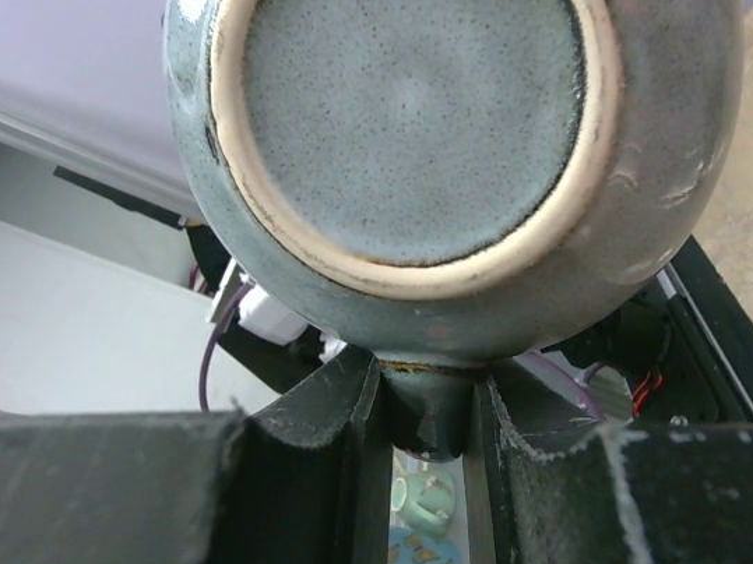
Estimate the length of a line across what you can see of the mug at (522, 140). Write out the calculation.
Physical size ≈ 8.0 cm
Edges: (178, 140), (729, 140)
Apparent size = 729 - 178 = 551 px
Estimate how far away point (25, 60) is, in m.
0.625
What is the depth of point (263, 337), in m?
0.489
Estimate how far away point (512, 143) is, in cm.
7.1
